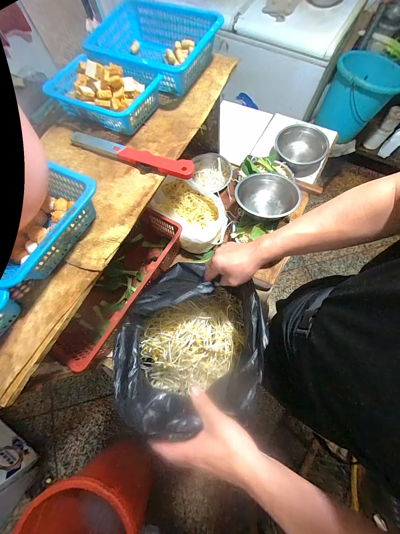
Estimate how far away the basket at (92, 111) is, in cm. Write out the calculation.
Edge pixels: (46, 80), (154, 111)
Actual size across the line of sight ≈ 25.3 cm
Apparent size = √((154 − 46)² + (111 − 80)²) = 112 px
Focal length ≈ 200 px
Depth = focal length × actual size / apparent size = 200 × 25.3 / 112 = 45.2 cm
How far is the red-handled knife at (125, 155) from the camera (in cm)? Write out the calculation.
Edge pixels: (71, 140), (194, 172)
Actual size across the line of sight ≈ 26.5 cm
Apparent size = √((194 − 71)² + (172 − 140)²) = 127 px
Depth = focal length × actual size / apparent size = 200 × 26.5 / 127 = 41.7 cm
